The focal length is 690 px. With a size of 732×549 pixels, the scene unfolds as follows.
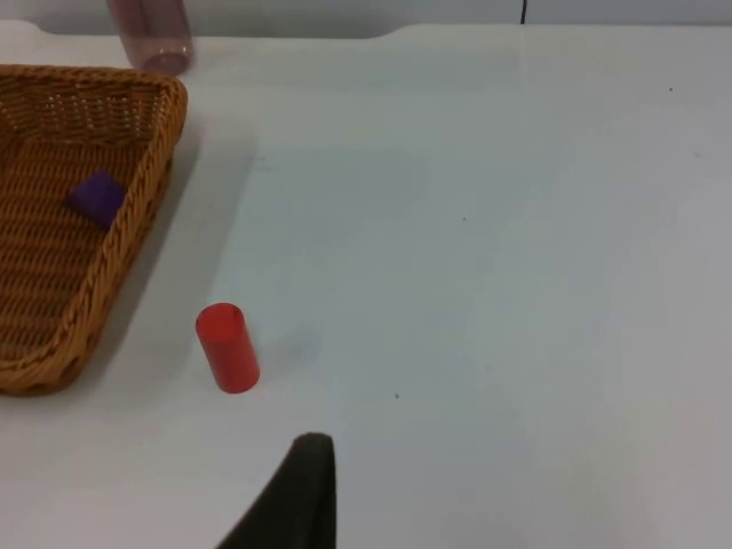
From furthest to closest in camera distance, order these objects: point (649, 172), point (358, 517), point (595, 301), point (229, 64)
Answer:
point (229, 64) → point (649, 172) → point (595, 301) → point (358, 517)

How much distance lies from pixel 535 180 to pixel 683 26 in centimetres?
24.3

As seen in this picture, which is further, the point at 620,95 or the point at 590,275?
the point at 620,95

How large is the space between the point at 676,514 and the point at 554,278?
14.6cm

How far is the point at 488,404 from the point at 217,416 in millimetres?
140

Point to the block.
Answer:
(97, 198)

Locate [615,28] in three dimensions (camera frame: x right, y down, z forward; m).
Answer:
(0.210, -0.223, 0.588)

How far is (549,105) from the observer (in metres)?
0.520

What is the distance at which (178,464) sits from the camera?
0.345 m

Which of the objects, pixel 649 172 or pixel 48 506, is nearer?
pixel 48 506

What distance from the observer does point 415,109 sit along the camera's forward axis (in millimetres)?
524

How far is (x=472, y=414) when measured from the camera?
357 millimetres

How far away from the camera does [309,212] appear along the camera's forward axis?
45.7cm

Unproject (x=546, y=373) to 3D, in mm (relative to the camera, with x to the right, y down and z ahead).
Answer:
(96, 42, 371)

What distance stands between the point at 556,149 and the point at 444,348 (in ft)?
0.621

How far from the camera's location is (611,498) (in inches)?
12.81

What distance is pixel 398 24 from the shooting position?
2.024ft

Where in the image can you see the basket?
[138, 206]

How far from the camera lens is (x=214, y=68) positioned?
57.1cm
